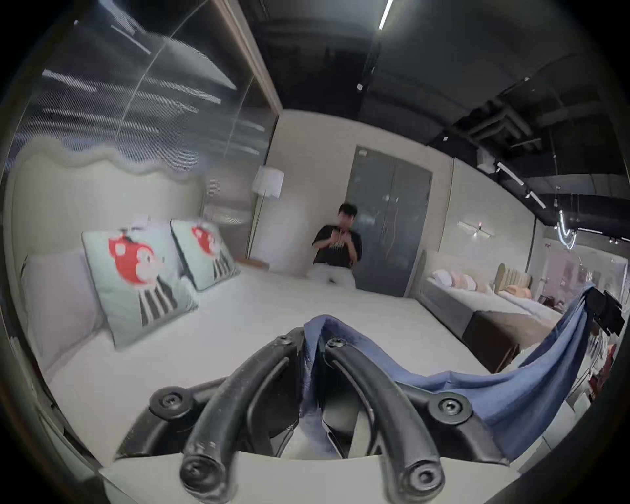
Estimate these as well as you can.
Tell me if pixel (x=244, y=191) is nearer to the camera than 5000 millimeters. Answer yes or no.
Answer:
yes
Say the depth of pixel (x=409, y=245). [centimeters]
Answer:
Depth: 294.2 centimeters.
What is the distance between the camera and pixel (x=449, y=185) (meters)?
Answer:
About 2.720 meters from the camera.
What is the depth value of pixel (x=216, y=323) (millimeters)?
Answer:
It's 642 millimeters away.
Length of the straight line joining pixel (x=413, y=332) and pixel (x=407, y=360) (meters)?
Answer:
approx 0.299 meters
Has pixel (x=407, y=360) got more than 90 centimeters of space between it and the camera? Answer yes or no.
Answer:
no
